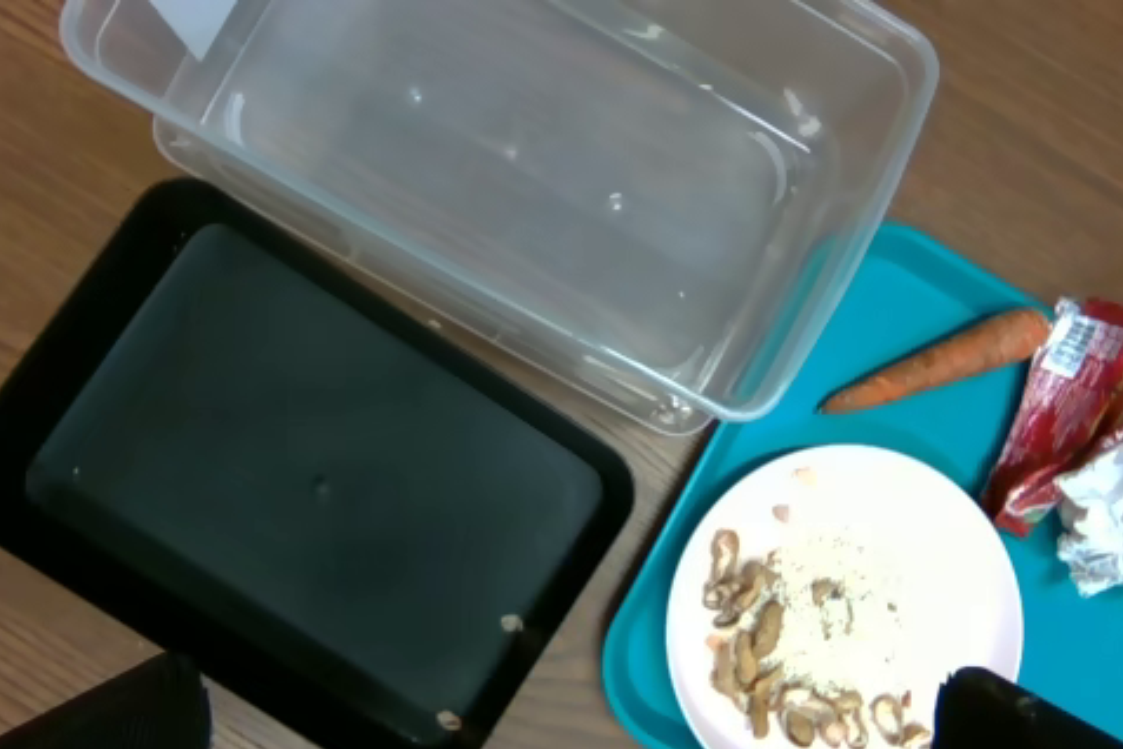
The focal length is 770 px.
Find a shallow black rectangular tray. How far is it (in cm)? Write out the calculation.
Pixel: (246, 458)
Edge pixels: (48, 329), (542, 645)
Size in pixels = √((542 - 48)² + (645 - 329)²) = 586 px
Physical size ≈ 27.7 cm
Distance from the camera = focal length · physical size / size in pixels = 770 · 27.7 / 586 = 36.4 cm
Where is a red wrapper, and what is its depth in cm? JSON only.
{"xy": [1119, 352], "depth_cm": 39.5}
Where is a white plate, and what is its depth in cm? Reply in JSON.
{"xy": [888, 498], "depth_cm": 39.9}
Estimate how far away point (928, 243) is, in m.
0.406
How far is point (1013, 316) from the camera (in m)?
0.398
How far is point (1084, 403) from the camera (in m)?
0.401
